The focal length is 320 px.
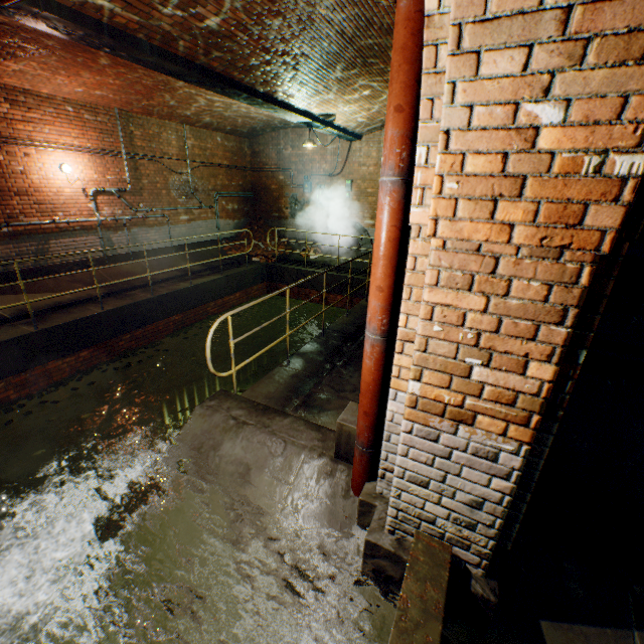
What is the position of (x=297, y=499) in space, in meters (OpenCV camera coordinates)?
(-0.22, 1.60, 2.90)

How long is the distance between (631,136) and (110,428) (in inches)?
385

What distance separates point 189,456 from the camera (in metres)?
3.35

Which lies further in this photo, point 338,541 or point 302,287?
point 302,287

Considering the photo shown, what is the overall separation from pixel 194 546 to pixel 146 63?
6.24 metres

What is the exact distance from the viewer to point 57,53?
577 cm

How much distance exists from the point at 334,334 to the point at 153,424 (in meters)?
6.21

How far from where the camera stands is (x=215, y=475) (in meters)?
3.16

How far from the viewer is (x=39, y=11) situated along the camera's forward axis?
339 centimetres

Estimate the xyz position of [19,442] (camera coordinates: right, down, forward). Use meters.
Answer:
(-5.88, 2.34, 6.26)

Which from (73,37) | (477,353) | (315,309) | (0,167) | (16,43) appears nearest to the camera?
(477,353)

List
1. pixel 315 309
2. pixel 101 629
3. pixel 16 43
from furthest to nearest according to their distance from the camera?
pixel 315 309
pixel 16 43
pixel 101 629

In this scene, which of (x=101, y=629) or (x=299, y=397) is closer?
(x=101, y=629)

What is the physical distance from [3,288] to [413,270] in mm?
9158

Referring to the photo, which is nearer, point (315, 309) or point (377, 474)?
point (377, 474)

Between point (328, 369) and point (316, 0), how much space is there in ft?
15.8

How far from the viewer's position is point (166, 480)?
10.4 feet

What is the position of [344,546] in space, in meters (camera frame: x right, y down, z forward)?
(0.18, 1.81, 2.59)

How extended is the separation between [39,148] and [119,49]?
15.9ft

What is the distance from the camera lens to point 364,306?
805cm

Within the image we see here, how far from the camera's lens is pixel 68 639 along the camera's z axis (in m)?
2.35

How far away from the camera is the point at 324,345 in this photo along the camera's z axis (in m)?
5.95

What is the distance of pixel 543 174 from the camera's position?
4.07 feet
